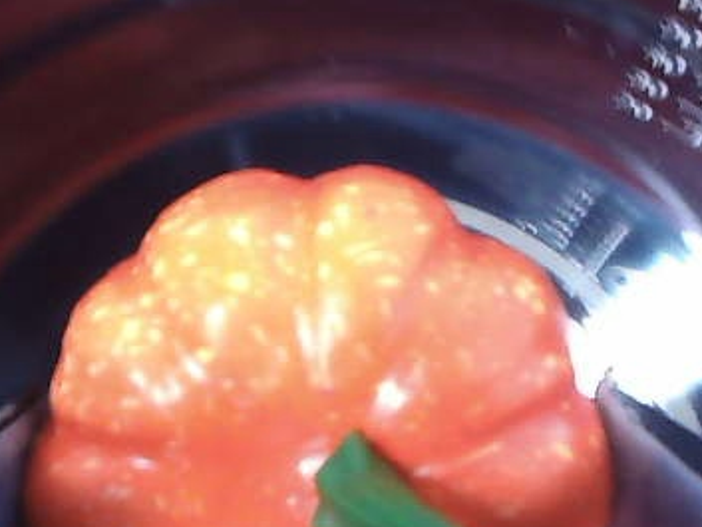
What's the 3D distance the point at (360,36) to the point at (343,464)?
Answer: Around 10.1 cm.
What's the z-distance of the point at (136,4) from the camera?
Answer: 16.0 cm or so.
how far apart the point at (136,4) and the point at (265,261)
Answer: About 7.2 cm.
Checking: how far is the point at (360,36) from my camera right now?
Answer: I'd estimate 17.6 cm.
From the camera's point of view, which is nearer: the point at (305,124) or the point at (343,464)?
Answer: The point at (343,464), it seems.
How far back from the lens is the point at (609,374)?
Answer: I'd estimate 20.0 cm.
